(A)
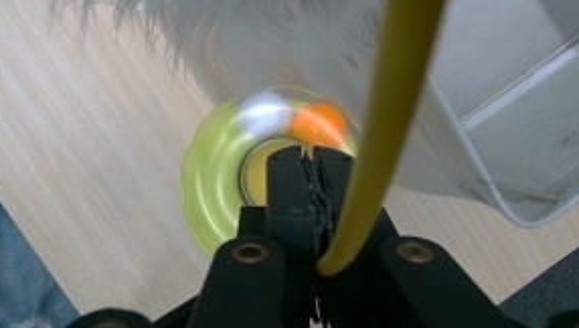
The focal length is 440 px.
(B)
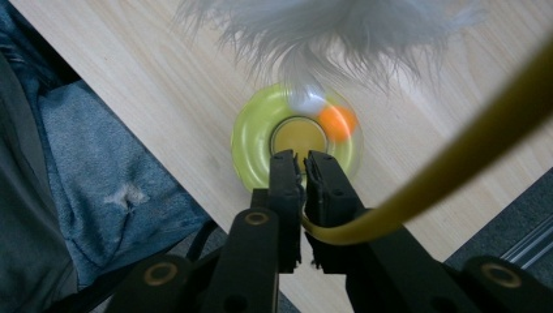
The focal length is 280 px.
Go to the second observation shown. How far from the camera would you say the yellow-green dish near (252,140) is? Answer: About 173 mm.
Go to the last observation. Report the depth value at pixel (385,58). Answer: About 230 mm from the camera.
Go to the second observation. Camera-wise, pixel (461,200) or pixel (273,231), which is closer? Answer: pixel (273,231)
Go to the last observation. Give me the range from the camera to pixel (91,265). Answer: 260 mm.
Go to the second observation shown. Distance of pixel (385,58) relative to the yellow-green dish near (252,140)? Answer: About 138 mm.
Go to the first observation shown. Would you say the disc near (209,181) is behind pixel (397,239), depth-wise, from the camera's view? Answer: yes
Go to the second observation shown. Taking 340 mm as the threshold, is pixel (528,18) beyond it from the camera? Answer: no
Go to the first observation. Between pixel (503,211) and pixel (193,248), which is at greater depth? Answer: The more distant is pixel (193,248).
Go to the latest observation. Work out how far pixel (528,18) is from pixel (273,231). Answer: 294 mm
